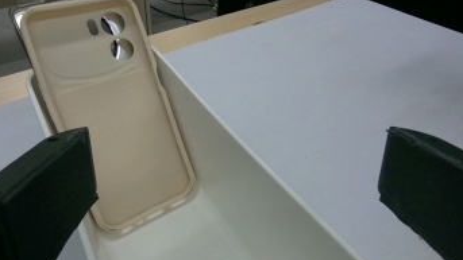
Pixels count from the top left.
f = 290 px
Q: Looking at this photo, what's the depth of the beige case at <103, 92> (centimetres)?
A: 22.1
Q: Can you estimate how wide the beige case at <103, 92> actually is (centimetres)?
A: 8.2
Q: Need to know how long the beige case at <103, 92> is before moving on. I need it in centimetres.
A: 17.3
